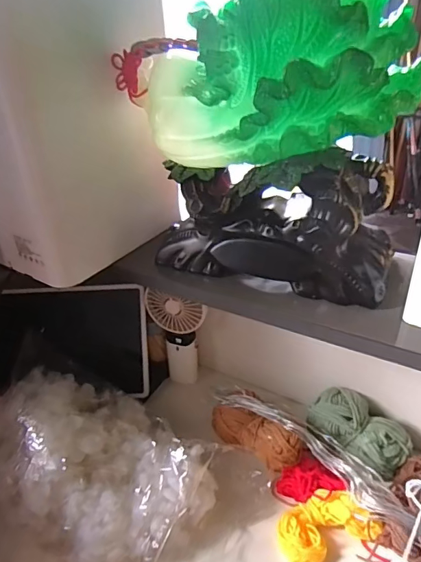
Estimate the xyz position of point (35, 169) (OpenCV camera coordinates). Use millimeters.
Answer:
(-158, -101, 371)

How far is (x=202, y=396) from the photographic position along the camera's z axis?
2.056 ft

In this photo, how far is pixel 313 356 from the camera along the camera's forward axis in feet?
2.050

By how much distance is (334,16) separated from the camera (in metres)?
0.261

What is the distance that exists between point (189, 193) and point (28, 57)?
0.584 feet

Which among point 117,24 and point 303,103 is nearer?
point 303,103

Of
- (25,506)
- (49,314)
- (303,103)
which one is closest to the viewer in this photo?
(303,103)

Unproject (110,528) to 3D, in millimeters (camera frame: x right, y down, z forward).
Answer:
(-100, 245, 415)

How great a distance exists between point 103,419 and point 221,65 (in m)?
0.379

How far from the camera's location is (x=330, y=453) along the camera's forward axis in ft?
1.584

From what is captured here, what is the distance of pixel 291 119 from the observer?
12.87 inches

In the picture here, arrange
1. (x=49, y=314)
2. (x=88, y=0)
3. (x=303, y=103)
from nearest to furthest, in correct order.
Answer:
1. (x=303, y=103)
2. (x=88, y=0)
3. (x=49, y=314)

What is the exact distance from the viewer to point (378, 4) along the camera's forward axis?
28.3 cm

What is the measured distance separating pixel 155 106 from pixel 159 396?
422 millimetres

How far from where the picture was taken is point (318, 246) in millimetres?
378

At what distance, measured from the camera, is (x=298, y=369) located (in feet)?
2.064

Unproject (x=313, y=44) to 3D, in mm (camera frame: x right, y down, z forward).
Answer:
(67, -155, 285)

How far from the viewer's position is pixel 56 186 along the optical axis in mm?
382

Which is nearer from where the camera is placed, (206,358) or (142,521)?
(142,521)

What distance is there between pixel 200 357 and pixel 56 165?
0.354m

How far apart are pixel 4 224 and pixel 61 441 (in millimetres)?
237

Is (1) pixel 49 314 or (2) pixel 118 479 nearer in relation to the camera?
(2) pixel 118 479

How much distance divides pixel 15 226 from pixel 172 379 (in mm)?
331
